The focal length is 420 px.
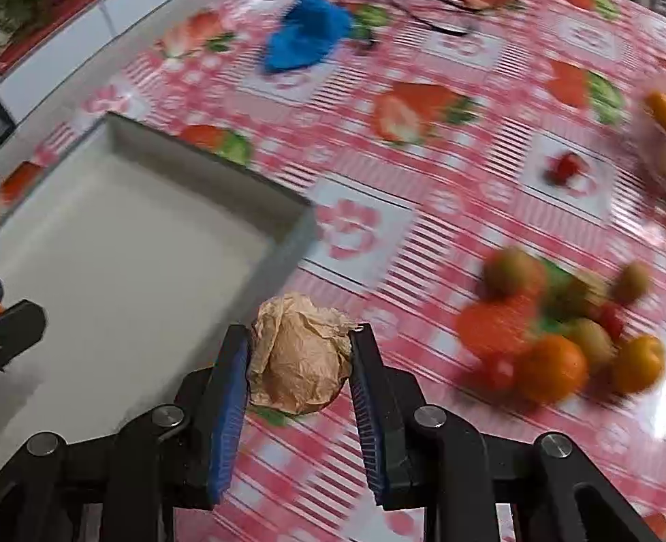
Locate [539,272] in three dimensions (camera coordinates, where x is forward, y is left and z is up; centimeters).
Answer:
(23.4, -12.5, -0.3)

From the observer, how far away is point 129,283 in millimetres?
246

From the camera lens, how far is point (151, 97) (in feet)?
1.10

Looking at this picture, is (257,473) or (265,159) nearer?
(257,473)

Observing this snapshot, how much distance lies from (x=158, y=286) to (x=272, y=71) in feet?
0.73

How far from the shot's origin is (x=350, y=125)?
11.91 inches

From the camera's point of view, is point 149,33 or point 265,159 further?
point 149,33

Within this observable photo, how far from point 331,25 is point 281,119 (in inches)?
4.55

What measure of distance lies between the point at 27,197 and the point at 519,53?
451mm

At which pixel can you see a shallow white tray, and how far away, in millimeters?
[132,239], 263 millimeters

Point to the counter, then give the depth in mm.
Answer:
[431,253], 245 mm

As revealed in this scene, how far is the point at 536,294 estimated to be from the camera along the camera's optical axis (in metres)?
0.23

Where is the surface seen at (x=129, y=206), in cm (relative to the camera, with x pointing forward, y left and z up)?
(27.7, 14.7, 4.4)

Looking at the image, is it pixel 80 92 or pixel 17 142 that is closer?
pixel 17 142

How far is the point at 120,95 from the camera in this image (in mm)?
319

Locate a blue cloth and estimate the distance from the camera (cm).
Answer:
(306,37), 35.3 cm

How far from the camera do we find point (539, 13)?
1.253ft

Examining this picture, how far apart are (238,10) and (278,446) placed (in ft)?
1.38

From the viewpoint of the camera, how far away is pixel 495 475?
0.07 metres

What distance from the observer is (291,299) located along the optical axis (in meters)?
0.12
